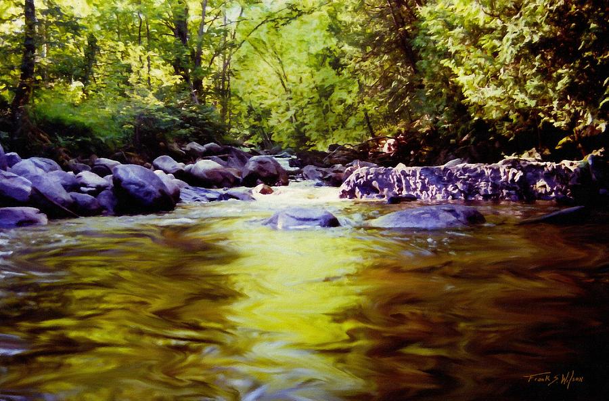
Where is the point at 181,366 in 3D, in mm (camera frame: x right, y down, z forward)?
(-410, 553, 1543)

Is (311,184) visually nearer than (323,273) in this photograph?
No

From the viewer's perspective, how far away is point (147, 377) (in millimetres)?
1459

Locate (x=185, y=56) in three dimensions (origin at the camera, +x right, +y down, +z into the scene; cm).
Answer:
(-502, -607, 1952)

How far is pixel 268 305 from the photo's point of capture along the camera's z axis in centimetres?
226

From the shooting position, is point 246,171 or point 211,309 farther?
point 246,171

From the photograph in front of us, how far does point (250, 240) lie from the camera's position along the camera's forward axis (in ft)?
14.1

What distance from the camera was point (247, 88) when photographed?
2770 cm

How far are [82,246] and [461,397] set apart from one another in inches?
140

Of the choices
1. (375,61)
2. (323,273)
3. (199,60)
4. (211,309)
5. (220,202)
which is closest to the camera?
(211,309)

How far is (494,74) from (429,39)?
4.11m

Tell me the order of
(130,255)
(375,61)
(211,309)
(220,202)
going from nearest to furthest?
(211,309) < (130,255) < (220,202) < (375,61)

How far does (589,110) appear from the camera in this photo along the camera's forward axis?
7.36 m

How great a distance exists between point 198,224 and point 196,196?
3.45 meters

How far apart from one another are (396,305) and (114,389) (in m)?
1.31

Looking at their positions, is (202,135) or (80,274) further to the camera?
(202,135)

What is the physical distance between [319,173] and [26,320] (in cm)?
1266

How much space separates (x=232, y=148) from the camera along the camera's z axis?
1662cm

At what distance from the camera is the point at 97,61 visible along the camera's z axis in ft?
48.2

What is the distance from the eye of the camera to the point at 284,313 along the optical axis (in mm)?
2119

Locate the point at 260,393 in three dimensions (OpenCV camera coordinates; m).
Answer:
(-0.13, 0.57, 1.37)

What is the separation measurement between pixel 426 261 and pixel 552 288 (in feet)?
2.94

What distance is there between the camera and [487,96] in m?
9.03
